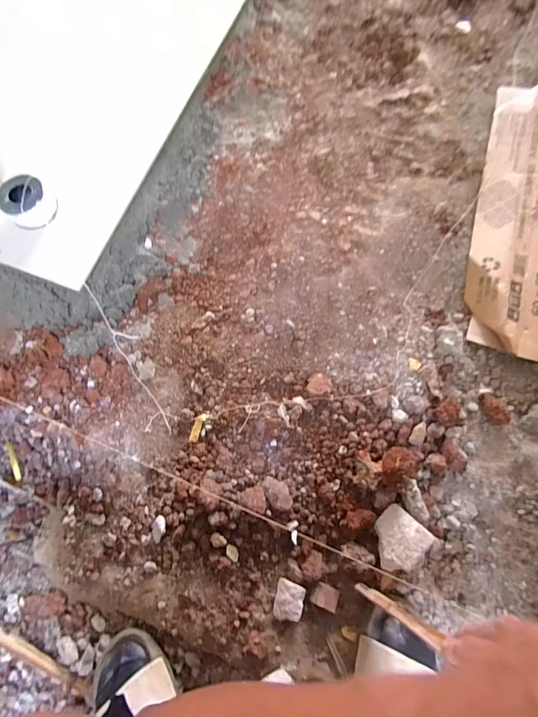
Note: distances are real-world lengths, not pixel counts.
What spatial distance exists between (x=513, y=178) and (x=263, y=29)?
646 mm

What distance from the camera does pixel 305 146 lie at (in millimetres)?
791

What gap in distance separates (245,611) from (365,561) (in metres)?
0.197

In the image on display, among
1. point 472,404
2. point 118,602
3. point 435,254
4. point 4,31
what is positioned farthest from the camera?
point 4,31

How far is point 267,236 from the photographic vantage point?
737mm

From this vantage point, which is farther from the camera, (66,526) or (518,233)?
(518,233)

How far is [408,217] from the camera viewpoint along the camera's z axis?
728 millimetres

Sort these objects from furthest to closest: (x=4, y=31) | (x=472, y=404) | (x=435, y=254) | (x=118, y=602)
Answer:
(x=4, y=31)
(x=435, y=254)
(x=472, y=404)
(x=118, y=602)

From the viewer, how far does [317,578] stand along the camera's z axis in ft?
1.852

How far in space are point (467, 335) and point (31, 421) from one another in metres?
0.799

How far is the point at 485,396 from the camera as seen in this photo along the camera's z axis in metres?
0.634

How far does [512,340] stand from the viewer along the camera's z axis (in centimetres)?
63.6

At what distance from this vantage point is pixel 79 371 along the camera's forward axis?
669mm

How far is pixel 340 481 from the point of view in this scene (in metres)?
0.614

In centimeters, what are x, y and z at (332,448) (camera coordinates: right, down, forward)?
(10.7, 15.1, 62.6)

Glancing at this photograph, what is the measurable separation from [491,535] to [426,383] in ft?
0.830

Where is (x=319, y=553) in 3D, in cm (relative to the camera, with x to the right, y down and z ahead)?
(7.8, 30.5, 58.1)

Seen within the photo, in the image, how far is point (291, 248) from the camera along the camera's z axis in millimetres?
712

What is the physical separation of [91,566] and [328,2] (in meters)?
1.277

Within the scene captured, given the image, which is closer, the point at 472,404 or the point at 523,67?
the point at 472,404

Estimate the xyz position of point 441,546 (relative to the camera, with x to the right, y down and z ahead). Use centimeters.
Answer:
(26.5, 28.9, 57.3)

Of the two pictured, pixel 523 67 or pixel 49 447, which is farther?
pixel 523 67

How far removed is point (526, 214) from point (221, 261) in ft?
1.933
